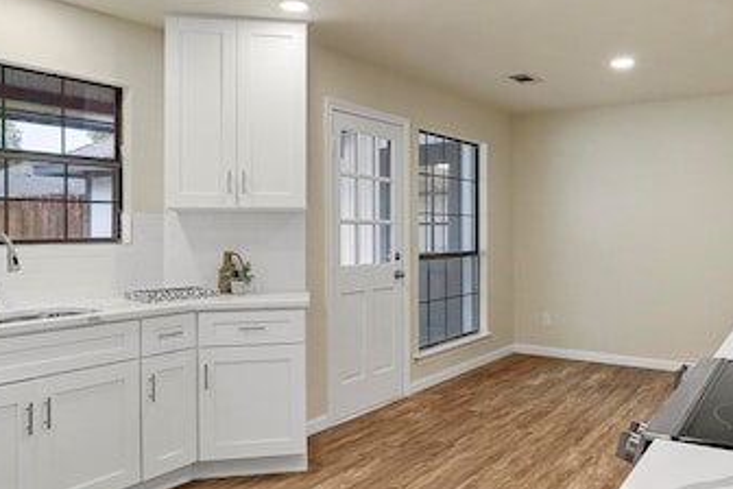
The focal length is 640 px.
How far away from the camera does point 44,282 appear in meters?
3.28

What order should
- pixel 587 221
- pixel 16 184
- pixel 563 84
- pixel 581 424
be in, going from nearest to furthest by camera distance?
pixel 16 184, pixel 581 424, pixel 563 84, pixel 587 221

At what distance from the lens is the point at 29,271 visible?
3.23 meters

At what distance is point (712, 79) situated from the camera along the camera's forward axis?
4.63m

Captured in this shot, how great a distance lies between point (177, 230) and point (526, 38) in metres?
2.34

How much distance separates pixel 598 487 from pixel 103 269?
2.75 meters

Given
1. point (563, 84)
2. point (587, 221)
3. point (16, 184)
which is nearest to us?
point (16, 184)

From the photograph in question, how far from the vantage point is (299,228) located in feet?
12.5

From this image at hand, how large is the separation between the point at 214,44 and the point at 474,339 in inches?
136

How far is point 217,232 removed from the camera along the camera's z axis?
3.78 metres

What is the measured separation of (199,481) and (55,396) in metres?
0.92

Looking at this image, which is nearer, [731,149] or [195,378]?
[195,378]

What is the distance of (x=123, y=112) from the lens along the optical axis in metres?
3.64

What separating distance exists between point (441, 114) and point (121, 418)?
11.0 ft

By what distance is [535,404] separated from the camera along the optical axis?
4.56m

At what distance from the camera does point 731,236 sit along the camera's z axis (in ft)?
16.8

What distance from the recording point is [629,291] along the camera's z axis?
5632 millimetres

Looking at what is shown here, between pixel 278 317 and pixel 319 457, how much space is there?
2.85 feet

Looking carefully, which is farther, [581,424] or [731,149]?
[731,149]

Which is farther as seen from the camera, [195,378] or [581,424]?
[581,424]

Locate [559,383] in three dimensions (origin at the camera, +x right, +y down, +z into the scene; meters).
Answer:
(1.59, 1.13, 5.14)

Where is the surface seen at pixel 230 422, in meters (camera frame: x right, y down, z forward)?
(-0.68, 0.90, 3.36)

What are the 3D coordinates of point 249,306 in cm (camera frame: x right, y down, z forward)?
(-58, 31, 335)
